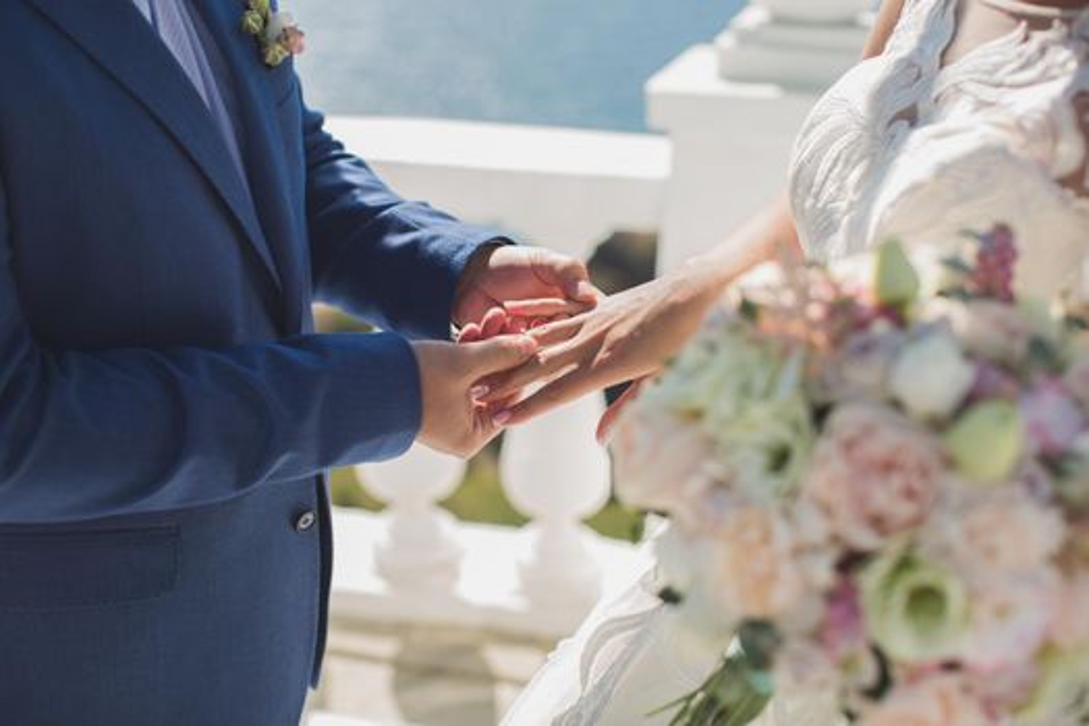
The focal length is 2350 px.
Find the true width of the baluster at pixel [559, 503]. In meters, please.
Around 0.118 meters, I'd say.
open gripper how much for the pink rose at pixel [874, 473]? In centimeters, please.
Maybe 8.0 centimeters.
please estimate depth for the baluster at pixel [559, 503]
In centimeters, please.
I'd estimate 291.8 centimeters.
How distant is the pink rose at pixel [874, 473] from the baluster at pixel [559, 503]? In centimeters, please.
Approximately 157.9 centimeters.
